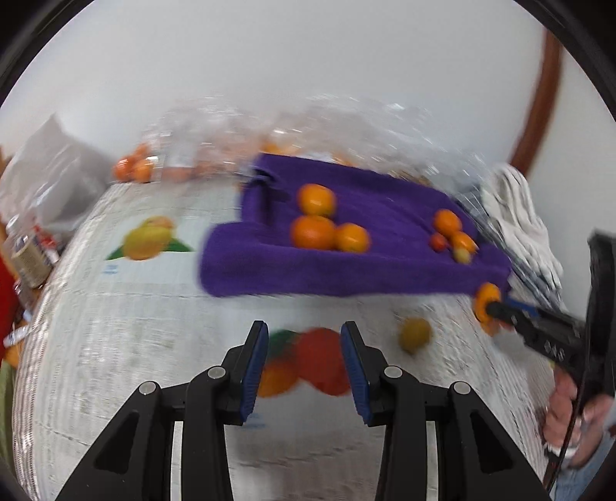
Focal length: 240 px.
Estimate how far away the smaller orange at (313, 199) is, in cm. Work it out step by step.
Real size ≈ 3.9 cm
Endpoints: (297, 198), (336, 202)
Size in pixels = √((336 - 297)² + (202 - 198)²) = 39 px
Distance from the camera = focal length · real size / size in pixels = 240 · 3.9 / 39 = 24.0 cm
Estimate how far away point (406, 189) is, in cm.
35.1
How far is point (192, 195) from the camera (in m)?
0.257
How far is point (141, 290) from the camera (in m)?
0.154
